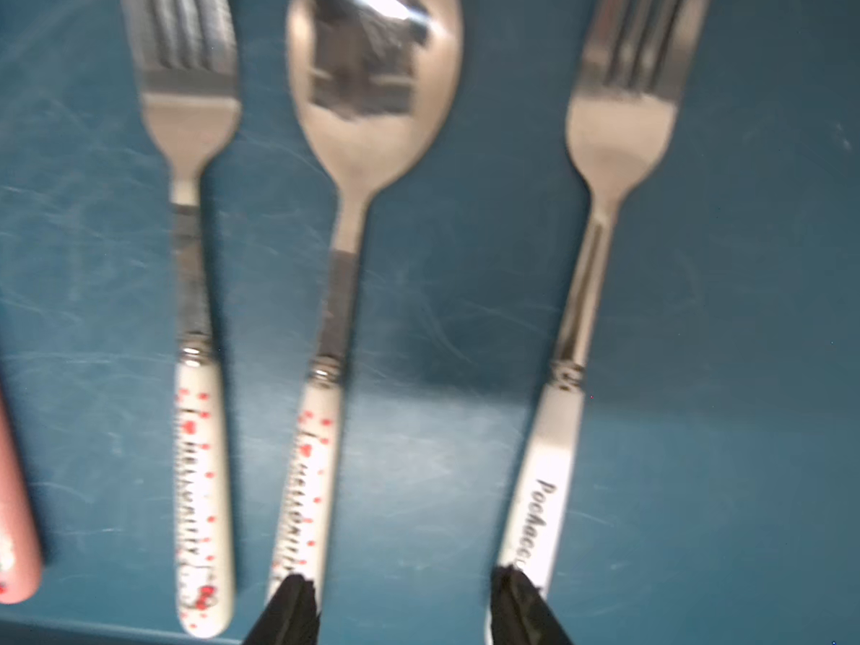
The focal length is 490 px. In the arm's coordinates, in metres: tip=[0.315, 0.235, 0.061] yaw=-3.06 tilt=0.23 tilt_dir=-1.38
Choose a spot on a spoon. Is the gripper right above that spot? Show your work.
Spoon: pixel (376, 1)
Going straight down, the gripper lands at: (417, 467)
Gap right in the picture ≈ -0.010 m
Gap up in the picture ≈ 0.111 m
Picture right, in the arm's axes = (cos(yaw), sin(yaw)) = (cos(-3.06), sin(-3.06)) = (-0.997, -0.082)
Picture up, in the arm's axes = (-sin(yaw), cos(yaw)) = (0.082, -0.997)
Move = gap right × picture right + gap up × picture up = -0.010 × (-0.997, -0.082) + 0.111 × (0.082, -0.997) = (0.019, -0.110) m
Goal = tip + move = (0.315, 0.235) + (0.019, -0.110) = (0.334, 0.125) m
Distance to move = √(0.019² + (-0.110)²) = 0.112 m
Lined up (within 0.02 m)? 0.112 ≥ 0.02, so no
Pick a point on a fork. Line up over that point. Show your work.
Fork: pixel (179, 24)
Going straight down, the gripper lands at: (417, 467)
Gap right in the picture ≈ -0.057 m
Gap up in the picture ≈ 0.109 m
Picture right, in the arm's axes = (cos(yaw), sin(yaw)) = (cos(-3.06), sin(-3.06)) = (-0.997, -0.082)
Picture up, in the arm's axes = (-sin(yaw), cos(yaw)) = (0.082, -0.997)
Move = gap right × picture right + gap up × picture up = -0.057 × (-0.997, -0.082) + 0.109 × (0.082, -0.997) = (0.066, -0.104) m
Goal = tip + move = (0.315, 0.235) + (0.066, -0.104) = (0.381, 0.131) m
Distance to move = √(0.066² + (-0.104)²) = 0.123 m
Already lined up (within 0.02 m)? 0.123 ≥ 0.02, so no
